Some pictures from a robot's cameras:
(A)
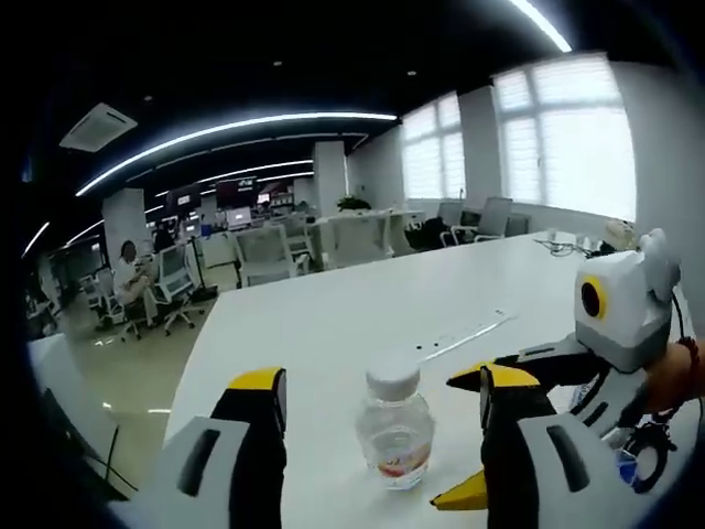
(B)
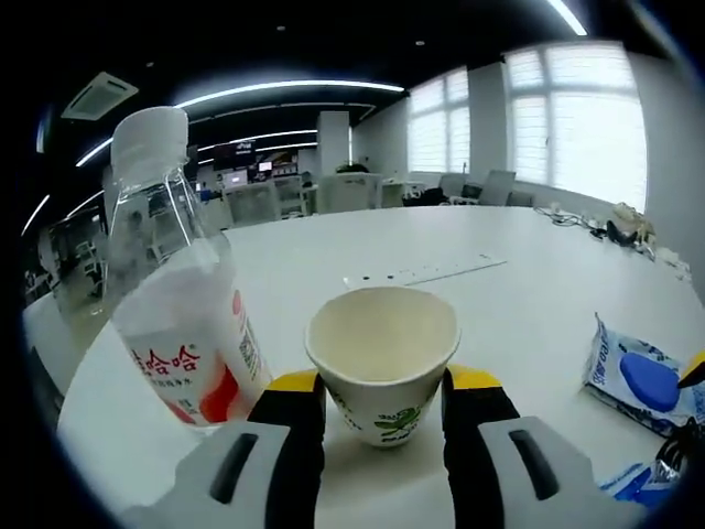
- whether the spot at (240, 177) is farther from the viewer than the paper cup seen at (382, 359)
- Yes
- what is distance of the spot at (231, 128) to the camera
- The z-distance from the camera to the spot at (231, 128) is 4.22 meters.
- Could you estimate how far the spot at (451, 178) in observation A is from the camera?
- The distance between the lens and the spot at (451, 178) in observation A is 3.32 meters.
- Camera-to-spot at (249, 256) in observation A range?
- The spot at (249, 256) in observation A is at a depth of 1.64 meters.
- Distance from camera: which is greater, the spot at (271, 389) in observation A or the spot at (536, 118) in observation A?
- Between the spot at (271, 389) in observation A and the spot at (536, 118) in observation A, the object deeper in the scene is the spot at (536, 118) in observation A.
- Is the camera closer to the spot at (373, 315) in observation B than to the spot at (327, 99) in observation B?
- Yes
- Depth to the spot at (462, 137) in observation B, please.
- The picture puts the spot at (462, 137) in observation B at a depth of 2.85 meters.
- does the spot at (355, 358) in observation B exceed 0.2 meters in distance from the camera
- No
